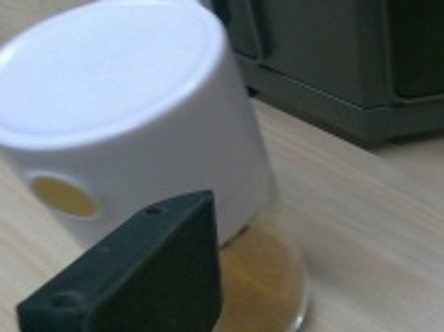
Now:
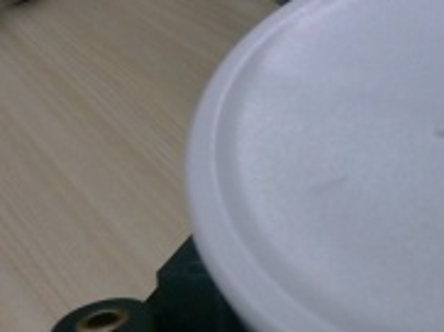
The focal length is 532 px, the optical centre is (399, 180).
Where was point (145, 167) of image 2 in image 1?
hidden
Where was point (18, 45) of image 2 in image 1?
out of view
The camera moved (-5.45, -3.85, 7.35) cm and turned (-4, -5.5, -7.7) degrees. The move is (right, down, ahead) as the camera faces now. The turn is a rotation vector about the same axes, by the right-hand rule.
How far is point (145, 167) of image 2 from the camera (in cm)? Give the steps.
Same point in image 1: hidden, so can't triangulate
Depth: about 21.1 cm
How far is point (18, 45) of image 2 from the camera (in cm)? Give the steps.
Same point in image 1: out of view, so can't triangulate
Depth: about 26.2 cm
